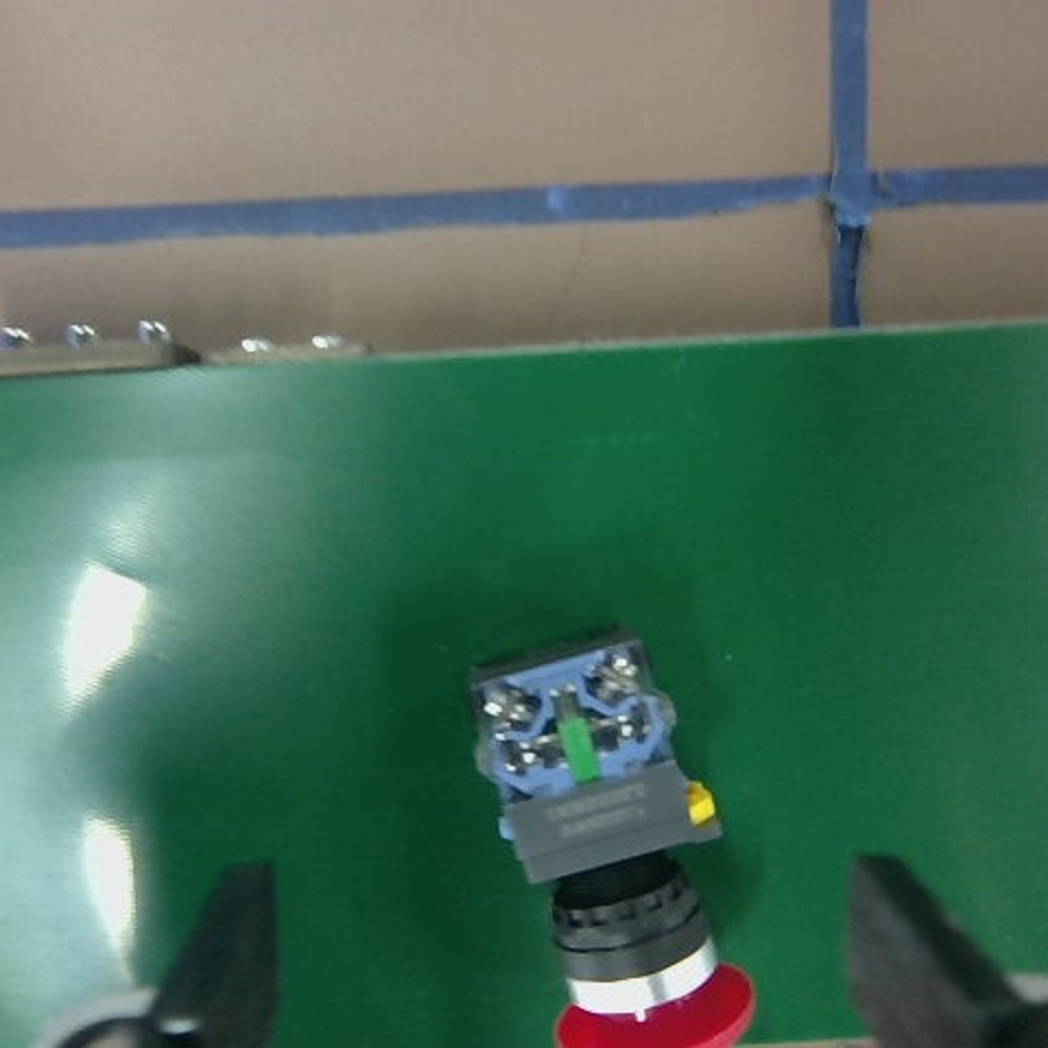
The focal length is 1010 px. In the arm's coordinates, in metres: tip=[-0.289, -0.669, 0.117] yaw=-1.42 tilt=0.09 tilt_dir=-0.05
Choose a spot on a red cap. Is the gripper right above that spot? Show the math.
Red cap: at (715, 1014)
Spot straight below the gripper: (534, 804)
Offset right in the picture ≈ 0.036 m
Offset up in the picture ≈ -0.044 m
Picture right, in the arm's axes = (cos(yaw), sin(yaw)) = (cos(-1.42), sin(-1.42)) = (0.150, -0.989)
Picture up, in the arm's axes = (-sin(yaw), cos(yaw)) = (0.989, 0.150)
Move = offset right × picture right + offset up × picture up = 0.036 × (0.150, -0.989) + (-0.044) × (0.989, 0.150) = (-0.038, -0.042) m
Goal = tip + move = (-0.289, -0.669) + (-0.038, -0.042) = (-0.327, -0.711) m
Length of the move = √((-0.038)² + (-0.042)²) = 0.057 m
Lined up (within 0.02 m)? 0.057 ≥ 0.02, so no
